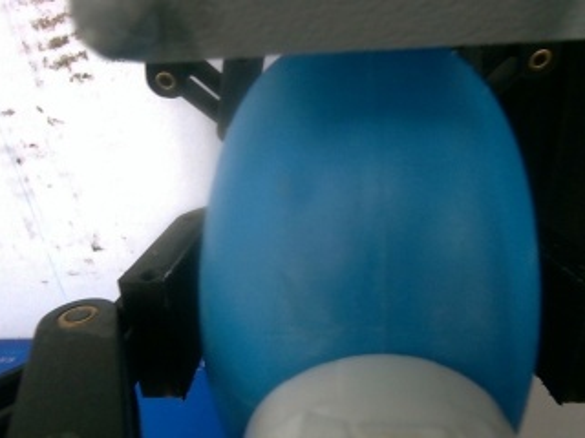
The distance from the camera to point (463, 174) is 5.9cm.
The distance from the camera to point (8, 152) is 27.7cm.
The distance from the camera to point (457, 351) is 6.0cm.
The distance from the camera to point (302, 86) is 6.4cm.
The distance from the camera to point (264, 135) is 6.4cm.
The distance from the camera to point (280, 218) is 6.1cm.
